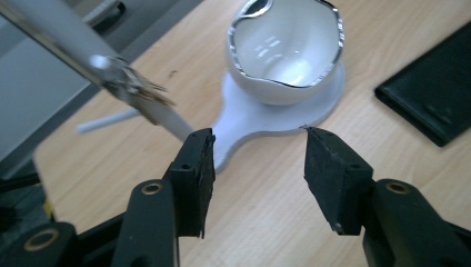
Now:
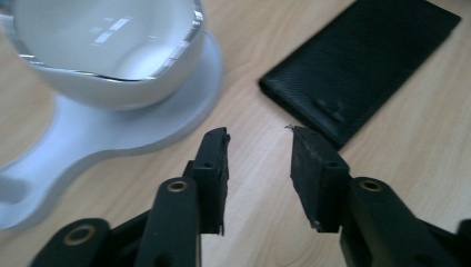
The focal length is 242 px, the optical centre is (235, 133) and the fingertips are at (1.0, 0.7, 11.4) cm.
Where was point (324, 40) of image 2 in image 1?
[437, 57]
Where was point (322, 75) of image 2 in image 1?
[433, 86]
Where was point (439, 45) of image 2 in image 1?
out of view
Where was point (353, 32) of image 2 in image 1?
[466, 50]
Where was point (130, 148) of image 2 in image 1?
[279, 131]
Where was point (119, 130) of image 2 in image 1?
[269, 118]
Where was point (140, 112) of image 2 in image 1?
[284, 107]
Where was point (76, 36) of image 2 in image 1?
[247, 52]
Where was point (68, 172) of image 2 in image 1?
[237, 143]
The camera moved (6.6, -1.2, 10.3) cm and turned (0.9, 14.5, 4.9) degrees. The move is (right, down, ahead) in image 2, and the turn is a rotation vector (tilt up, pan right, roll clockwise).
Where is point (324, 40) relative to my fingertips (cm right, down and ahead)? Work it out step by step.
Match in image 1: (437, 57)
Lens distortion: small
Corrected for the turn = (437, 57) rotated by (-0.9, -14.5, -4.9) degrees = (344, 60)
Parallax in x = 344 - 324 = 20 px
Pixels from centre = 344 - 235 = 109 px
Depth = (focal length * move right - pixels from centre * move ahead) / parallax = (242 * 6.6 - 109 * 10.3) / 20 = (1597.2 - 1122.7) / 20 = 474.5 / 20 = 23.7 cm
Right of the camera = (x - centre x) * depth / focal length = (324 - 235) * 23.7 / 242 = 8.7 cm
Down from the camera = (y - centre y) * depth / focal length = (40 - 133) * 23.7 / 242 = -9.1 cm
From the fingertips = (right, down, depth) - fingertips = (8.7, -9.1, 23.7) - (1.0, 0.7, 11.4) = (7.7, -9.8, 12.3) cm
Would the fingertips close on that exact spot? no
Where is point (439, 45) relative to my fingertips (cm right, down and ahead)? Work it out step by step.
Match in image 1: out of view, so can't triangulate
Estimated depth ~ 23.1 cm
Right of the camera ~ 19.7 cm
Down from the camera ~ -8.6 cm
From the fingertips = (right, down, depth) - fingertips = (19.7, -8.6, 23.1) - (1.0, 0.7, 11.4) = (18.7, -9.3, 11.7) cm
Would the fingertips close on that exact spot? no
